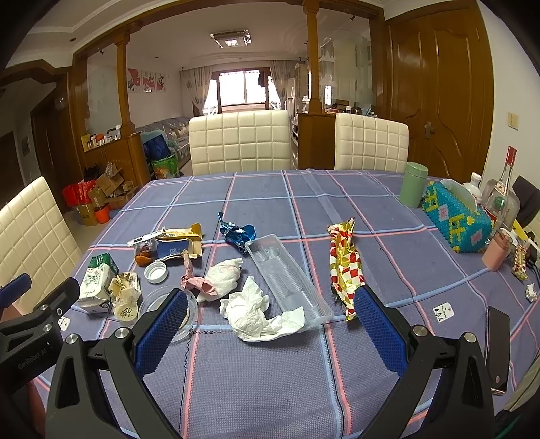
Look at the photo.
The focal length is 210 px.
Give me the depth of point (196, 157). about 754 mm
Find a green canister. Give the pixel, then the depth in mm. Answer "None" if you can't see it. (412, 184), 429 mm
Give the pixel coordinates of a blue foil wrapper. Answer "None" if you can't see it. (236, 233)
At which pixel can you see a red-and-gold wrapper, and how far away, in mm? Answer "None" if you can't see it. (346, 266), 279 mm
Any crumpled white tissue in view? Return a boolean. true
